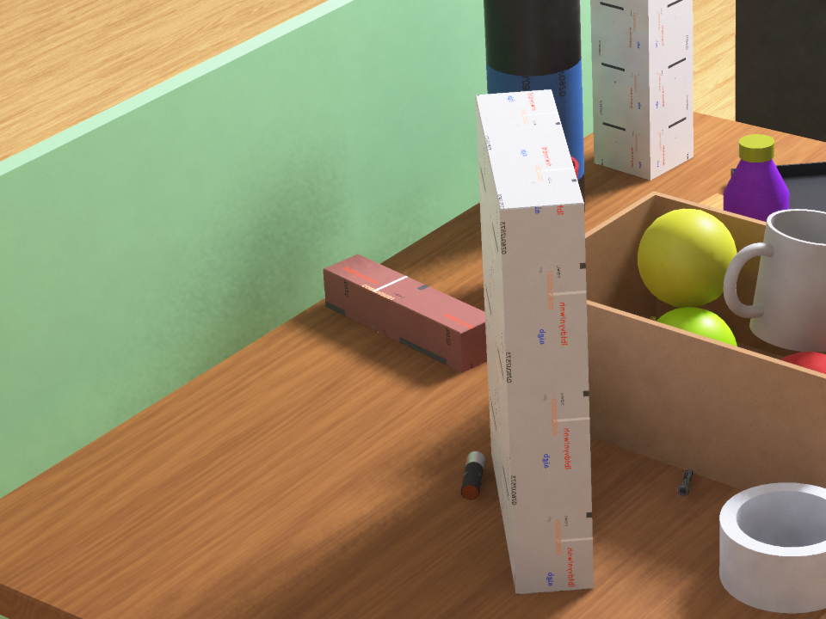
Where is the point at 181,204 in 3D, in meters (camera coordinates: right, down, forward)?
(-0.199, -0.091, 2.212)

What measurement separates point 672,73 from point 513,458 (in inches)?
29.64

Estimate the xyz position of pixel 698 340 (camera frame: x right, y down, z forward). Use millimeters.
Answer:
(216, 24, 1936)

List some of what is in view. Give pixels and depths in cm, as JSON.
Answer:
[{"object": "mug", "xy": [786, 281], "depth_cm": 197.5}, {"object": "bolt", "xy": [685, 483], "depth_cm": 196.2}]

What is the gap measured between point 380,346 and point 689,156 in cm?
46.8

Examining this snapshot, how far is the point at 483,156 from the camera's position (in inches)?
72.46

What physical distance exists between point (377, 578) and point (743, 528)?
271 mm

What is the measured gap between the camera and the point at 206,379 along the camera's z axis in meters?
2.17

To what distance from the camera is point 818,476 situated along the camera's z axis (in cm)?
191.2

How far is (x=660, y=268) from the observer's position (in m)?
2.06

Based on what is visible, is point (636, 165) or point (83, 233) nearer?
point (83, 233)

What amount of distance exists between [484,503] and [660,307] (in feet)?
1.07

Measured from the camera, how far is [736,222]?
2121 mm

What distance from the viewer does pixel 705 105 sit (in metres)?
4.84

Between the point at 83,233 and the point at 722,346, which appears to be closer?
the point at 722,346

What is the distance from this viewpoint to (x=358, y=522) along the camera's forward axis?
6.416 ft

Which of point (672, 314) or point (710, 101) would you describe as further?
point (710, 101)

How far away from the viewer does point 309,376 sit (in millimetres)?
2165
